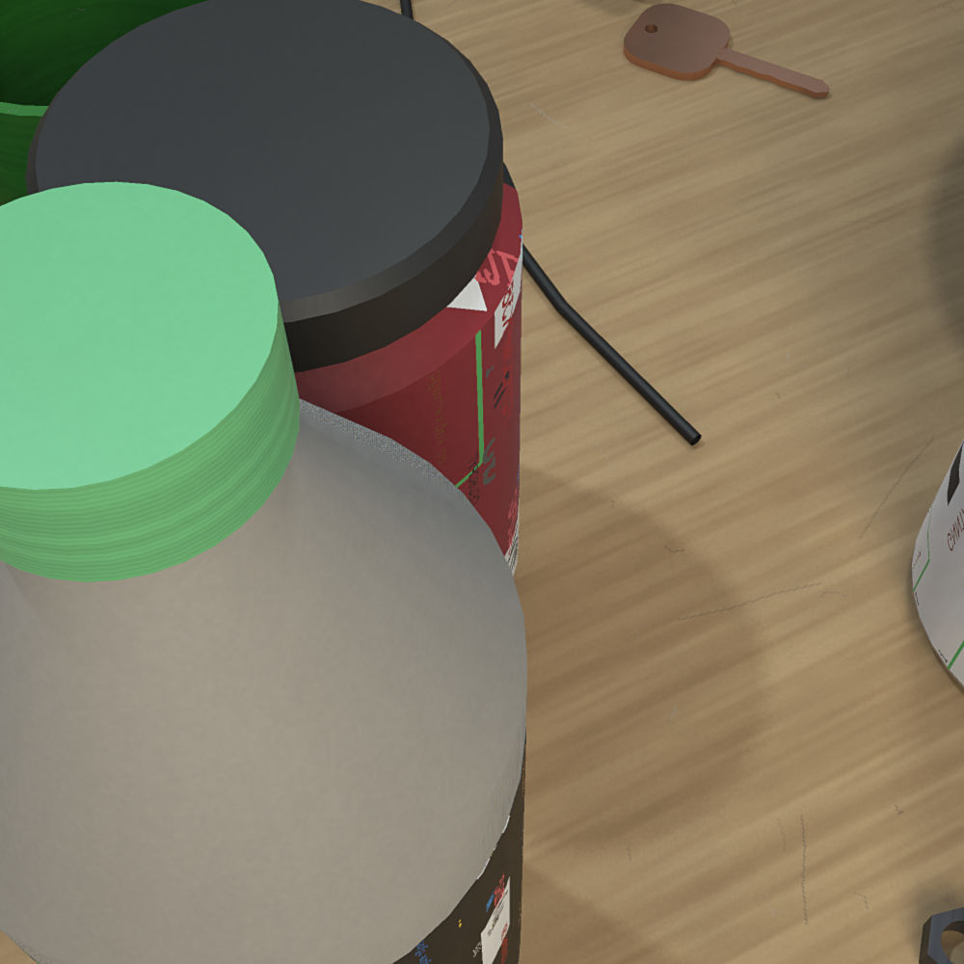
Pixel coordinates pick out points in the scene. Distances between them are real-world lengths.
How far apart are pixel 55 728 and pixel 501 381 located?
0.122m

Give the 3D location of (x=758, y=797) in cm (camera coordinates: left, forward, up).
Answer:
(-5.6, 27.1, -6.4)

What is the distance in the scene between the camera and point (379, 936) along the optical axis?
0.450ft

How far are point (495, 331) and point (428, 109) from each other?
0.035 metres

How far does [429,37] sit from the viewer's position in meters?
0.213

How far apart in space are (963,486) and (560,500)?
0.091 m

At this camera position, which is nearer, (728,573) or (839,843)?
(839,843)

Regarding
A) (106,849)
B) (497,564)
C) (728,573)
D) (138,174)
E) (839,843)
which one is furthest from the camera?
(728,573)

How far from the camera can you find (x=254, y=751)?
11.9 cm

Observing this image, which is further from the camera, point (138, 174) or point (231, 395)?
point (138, 174)

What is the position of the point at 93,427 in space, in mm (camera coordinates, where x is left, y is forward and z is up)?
(28, 96, 4)

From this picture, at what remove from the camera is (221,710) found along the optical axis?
0.116 m

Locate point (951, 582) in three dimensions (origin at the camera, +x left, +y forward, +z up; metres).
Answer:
(-0.094, 0.269, -0.020)

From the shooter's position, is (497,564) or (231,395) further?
(497,564)

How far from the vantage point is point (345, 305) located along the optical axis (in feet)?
0.605

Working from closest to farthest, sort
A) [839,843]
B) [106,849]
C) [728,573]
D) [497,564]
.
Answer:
1. [106,849]
2. [497,564]
3. [839,843]
4. [728,573]

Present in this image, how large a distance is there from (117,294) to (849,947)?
0.681 feet

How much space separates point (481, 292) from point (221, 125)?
4.6cm

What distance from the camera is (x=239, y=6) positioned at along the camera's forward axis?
0.218 metres

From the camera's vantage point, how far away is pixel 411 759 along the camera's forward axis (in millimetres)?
130

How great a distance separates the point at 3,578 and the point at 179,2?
0.796 ft

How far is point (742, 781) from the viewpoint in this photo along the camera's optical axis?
0.273m

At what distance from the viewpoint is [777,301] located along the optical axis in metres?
0.344
